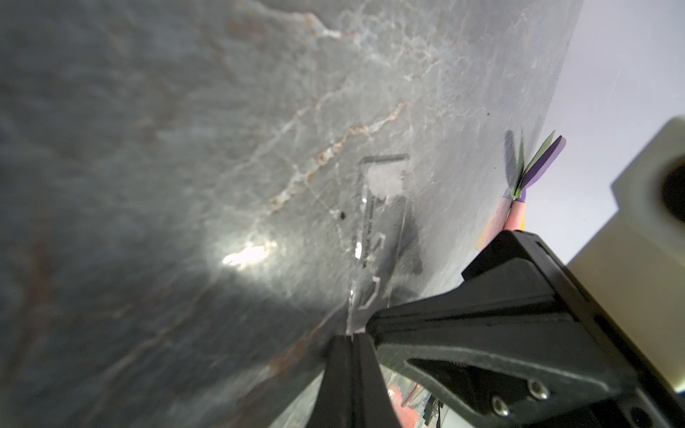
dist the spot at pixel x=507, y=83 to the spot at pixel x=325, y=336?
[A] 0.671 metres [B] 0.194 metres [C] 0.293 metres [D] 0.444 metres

B

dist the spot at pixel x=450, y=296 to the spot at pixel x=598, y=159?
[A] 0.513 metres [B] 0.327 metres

A

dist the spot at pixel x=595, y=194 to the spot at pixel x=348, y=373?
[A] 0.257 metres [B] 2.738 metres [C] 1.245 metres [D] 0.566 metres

D

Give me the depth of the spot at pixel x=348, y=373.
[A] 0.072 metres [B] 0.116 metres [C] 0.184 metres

A

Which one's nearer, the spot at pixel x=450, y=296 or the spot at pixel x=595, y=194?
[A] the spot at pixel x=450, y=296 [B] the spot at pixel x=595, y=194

A

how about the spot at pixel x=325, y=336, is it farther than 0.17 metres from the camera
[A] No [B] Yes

A

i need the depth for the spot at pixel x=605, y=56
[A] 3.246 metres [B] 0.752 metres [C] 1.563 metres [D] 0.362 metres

D

